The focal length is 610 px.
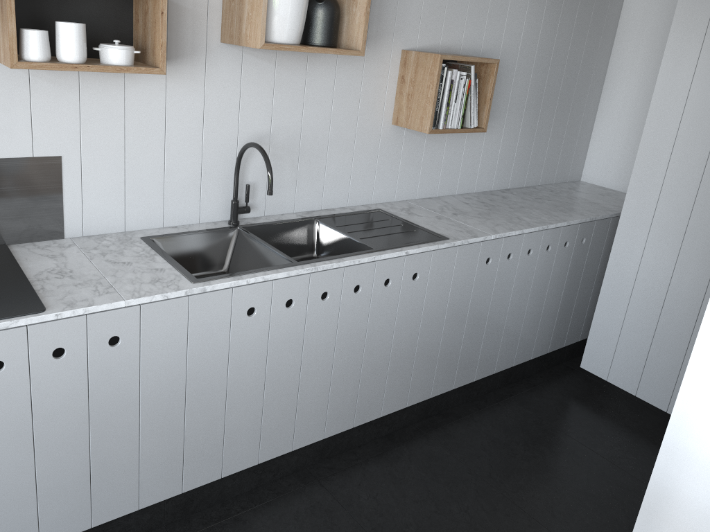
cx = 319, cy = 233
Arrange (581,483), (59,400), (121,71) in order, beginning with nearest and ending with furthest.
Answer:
(59,400), (121,71), (581,483)

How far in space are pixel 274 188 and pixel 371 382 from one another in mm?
915

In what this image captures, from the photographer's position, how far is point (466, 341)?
2.85 m

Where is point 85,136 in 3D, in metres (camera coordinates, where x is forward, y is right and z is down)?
(2.10, -0.80, -0.33)

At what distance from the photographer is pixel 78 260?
2.00 meters

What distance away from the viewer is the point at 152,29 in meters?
1.95

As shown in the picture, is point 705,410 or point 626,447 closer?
point 705,410

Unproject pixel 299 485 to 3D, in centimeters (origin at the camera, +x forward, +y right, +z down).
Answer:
(237, -7, 98)

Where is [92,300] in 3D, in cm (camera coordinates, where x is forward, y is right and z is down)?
(174, -64, 19)

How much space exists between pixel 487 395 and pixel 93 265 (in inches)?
81.8

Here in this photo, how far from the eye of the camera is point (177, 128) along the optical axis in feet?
7.52

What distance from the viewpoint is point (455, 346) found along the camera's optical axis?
2811 millimetres

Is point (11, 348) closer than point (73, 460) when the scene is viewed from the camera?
Yes

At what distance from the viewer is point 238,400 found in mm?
2133

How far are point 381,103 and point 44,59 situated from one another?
1539 millimetres

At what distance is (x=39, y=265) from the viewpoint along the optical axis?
193cm

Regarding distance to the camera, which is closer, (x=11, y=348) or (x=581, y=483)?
(x=11, y=348)

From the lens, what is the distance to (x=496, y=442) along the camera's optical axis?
2753 mm

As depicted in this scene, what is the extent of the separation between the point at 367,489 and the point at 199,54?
5.84 feet

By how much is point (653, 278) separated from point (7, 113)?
281 centimetres

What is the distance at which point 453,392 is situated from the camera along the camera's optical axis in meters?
2.93

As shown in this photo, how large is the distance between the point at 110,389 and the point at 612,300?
2.45 metres

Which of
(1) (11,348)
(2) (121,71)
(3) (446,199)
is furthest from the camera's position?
(3) (446,199)
